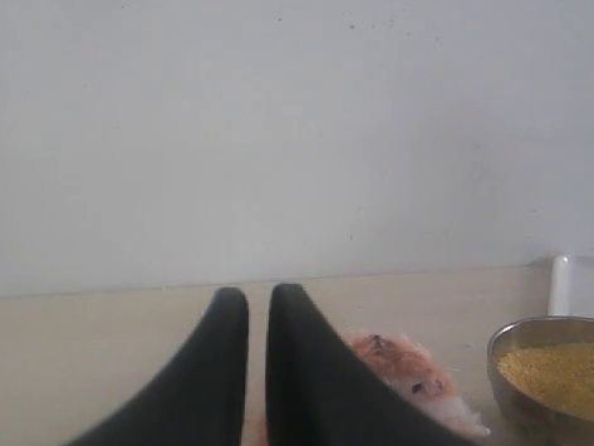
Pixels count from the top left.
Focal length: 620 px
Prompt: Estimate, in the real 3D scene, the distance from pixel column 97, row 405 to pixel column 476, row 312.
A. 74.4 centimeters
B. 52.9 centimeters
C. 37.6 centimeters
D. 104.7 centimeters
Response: C

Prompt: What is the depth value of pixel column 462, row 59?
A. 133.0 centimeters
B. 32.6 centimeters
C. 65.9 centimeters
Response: C

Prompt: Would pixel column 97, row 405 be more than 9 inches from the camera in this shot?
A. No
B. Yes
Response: B

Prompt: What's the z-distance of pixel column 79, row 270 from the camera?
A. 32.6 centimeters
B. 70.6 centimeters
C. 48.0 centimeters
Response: B

